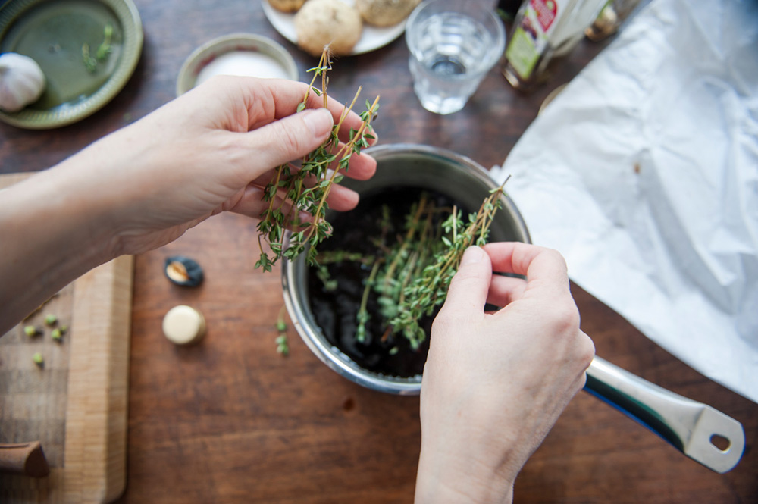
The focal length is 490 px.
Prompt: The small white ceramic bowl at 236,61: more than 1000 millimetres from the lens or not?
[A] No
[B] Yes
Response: [A]

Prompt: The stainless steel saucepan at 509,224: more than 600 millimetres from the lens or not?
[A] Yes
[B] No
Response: [B]

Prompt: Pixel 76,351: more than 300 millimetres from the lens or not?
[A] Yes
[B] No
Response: [A]

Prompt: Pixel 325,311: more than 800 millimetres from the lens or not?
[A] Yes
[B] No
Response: [B]

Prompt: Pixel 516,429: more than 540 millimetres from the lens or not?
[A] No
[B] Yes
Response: [A]

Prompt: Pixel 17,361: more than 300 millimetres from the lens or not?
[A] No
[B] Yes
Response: [B]

